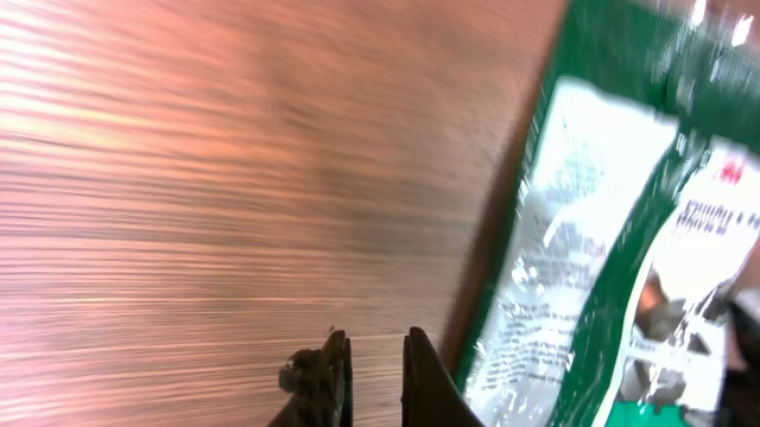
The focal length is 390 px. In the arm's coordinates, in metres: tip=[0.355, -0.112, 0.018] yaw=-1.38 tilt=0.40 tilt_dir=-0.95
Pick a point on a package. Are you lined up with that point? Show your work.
Package: at (595, 351)
Where the gripper would land: (341, 290)
Gap right in the picture ≈ 0.126 m
Gap up in the picture ≈ -0.057 m
Picture right, in the arm's axes = (cos(yaw), sin(yaw)) = (cos(-1.38), sin(-1.38)) = (0.190, -0.982)
Picture up, in the arm's axes = (-sin(yaw), cos(yaw)) = (0.982, 0.190)
Move = gap right · picture right + gap up · picture up = 0.126 · (0.190, -0.982) + (-0.057) · (0.982, 0.190) = (-0.032, -0.135) m
New position = tip + move = (0.355, -0.112) + (-0.032, -0.135) = (0.323, -0.247) m
Length of the move = √((-0.032)² + (-0.135)²) = 0.139 m
Lined up (within 0.02 m)? 0.139 ≥ 0.02, so no
